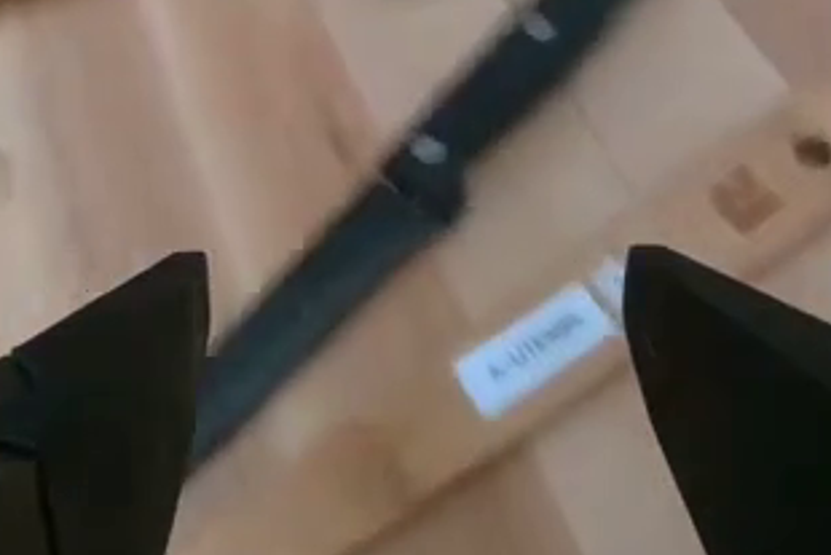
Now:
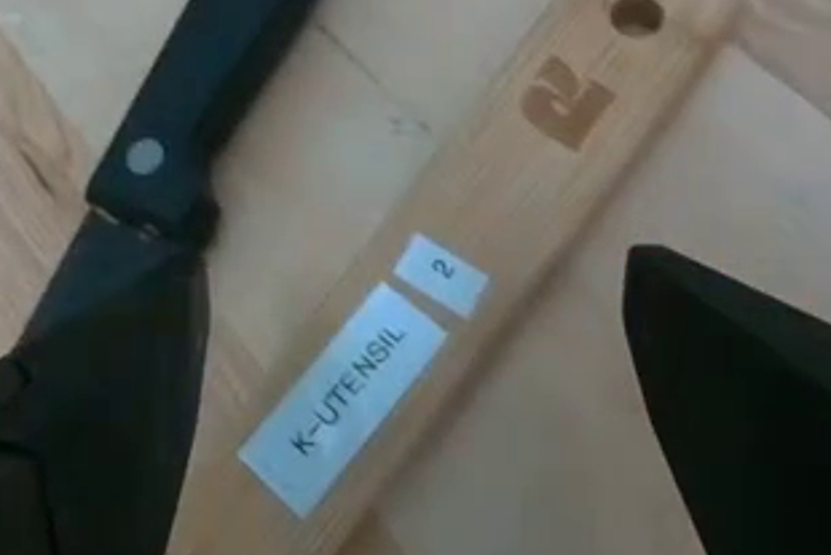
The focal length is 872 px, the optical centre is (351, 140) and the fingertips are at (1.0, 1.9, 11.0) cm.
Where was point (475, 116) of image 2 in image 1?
[670, 189]
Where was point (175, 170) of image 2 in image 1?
[449, 166]
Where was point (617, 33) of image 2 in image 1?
[796, 161]
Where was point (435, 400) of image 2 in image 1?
[598, 370]
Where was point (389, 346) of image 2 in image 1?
[571, 326]
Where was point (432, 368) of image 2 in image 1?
[598, 349]
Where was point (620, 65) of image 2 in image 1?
[793, 185]
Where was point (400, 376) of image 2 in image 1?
[573, 348]
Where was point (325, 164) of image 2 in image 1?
[548, 191]
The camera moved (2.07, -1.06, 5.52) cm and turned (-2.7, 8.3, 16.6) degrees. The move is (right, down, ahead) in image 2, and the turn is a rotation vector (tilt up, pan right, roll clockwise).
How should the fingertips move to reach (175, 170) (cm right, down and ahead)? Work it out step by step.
In image 1: (449, 166)
Lens distortion: small
Corrected for the turn = (449, 166) rotated by (2.7, -8.3, -16.6) degrees = (321, 115)
Parallax in x = 321 - 175 = 146 px
Pixels from centre = 321 - 351 = -30 px
Depth = (focal length · move right - pixels from centre · move ahead) / parallax = (872 · 2.07 - (-30) · 5.52) / 146 = (1805.04 - (-165.6)) / 146 = 1970.64 / 146 = 13.5 cm
Right of the camera = (x - centre x) · depth / focal length = (175 - 351) · 13.5 / 872 = -2.7 cm
Down from the camera = (y - centre y) · depth / focal length = (170 - 140) · 13.5 / 872 = 0.5 cm
From the fingertips = (right, down, depth) - fingertips = (-2.7, 0.5, 13.5) - (1.0, 1.9, 11.0) = (-3.7, -1.4, 2.5) cm
Between the fingers? no
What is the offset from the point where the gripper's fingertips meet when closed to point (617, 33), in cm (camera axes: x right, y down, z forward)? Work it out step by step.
In image 1: (796, 161)
Lens distortion: small, but the point shifts too little to triangulate reliably
Estimated depth ≈ 13.8 cm
Right of the camera = (x - centre x) · depth / focal length = (617 - 351) · 13.8 / 872 = 4.2 cm
Down from the camera = (y - centre y) · depth / focal length = (33 - 140) · 13.8 / 872 = -1.7 cm
From the fingertips = (right, down, depth) - fingertips = (4.2, -1.7, 13.8) - (1.0, 1.9, 11.0) = (3.2, -3.6, 2.8) cm
Between the fingers? no
